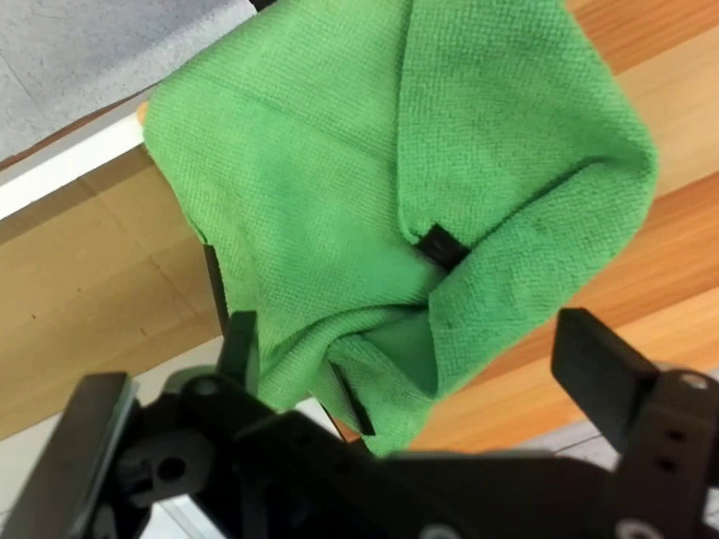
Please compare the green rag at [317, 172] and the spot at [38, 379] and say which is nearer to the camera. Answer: The green rag at [317, 172]
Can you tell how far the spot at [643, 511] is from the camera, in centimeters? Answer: Approx. 7.6 centimeters
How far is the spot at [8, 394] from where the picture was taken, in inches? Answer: Approx. 15.2 inches
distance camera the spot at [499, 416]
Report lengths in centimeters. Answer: Approx. 30.4 centimeters
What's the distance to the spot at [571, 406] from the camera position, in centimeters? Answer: Approx. 30.6 centimeters
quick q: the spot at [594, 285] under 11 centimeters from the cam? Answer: Nope
